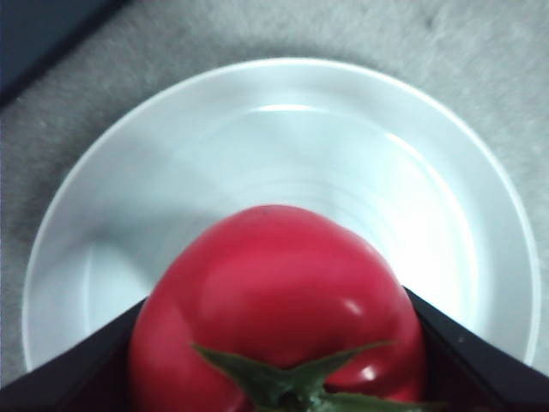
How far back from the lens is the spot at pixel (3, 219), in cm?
14.5
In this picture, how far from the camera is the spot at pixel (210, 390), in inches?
2.7
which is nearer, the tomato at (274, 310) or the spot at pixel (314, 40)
tomato at (274, 310)
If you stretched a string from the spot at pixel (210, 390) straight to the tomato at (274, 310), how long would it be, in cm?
1.8
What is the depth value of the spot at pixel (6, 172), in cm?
14.3
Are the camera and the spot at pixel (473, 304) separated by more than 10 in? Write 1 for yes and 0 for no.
0
